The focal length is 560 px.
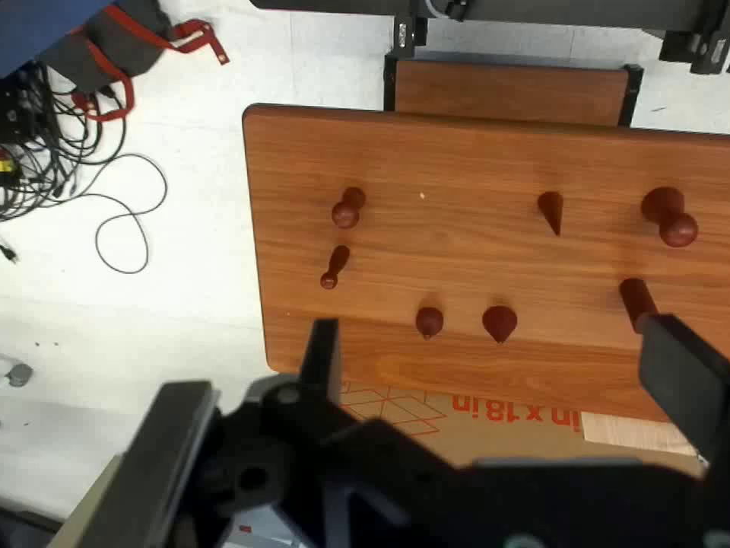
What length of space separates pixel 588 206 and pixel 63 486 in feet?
8.729

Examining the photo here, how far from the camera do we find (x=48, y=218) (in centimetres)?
171.9

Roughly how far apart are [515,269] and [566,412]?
213 mm

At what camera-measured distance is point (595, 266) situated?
0.581m

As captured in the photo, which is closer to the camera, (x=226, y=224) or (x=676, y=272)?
(x=676, y=272)

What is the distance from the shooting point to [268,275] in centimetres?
68.6

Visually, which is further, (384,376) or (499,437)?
(384,376)

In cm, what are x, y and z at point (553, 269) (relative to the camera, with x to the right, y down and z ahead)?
(20.5, -0.5, 59.6)

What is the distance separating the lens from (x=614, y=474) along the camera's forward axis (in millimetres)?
92

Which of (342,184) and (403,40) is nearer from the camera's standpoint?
(403,40)

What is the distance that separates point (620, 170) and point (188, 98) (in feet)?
3.817

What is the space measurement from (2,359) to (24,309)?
1.031 ft

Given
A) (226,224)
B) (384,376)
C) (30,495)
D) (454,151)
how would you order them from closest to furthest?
(454,151) < (384,376) < (226,224) < (30,495)

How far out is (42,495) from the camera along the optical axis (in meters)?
2.569

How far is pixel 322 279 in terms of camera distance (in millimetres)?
610

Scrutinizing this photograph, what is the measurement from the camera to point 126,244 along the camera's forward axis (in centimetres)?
170.6

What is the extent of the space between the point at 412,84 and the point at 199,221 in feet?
2.412

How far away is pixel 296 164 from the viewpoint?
59.6cm

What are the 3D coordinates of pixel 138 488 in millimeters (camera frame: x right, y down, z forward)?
(-35, 33, 89)

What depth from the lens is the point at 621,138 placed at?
51.0cm

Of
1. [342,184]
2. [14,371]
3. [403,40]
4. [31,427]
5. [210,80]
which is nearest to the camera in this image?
[403,40]

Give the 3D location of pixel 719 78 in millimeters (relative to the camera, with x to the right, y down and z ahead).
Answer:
(750, -413, 1137)

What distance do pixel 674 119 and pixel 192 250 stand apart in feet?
4.274
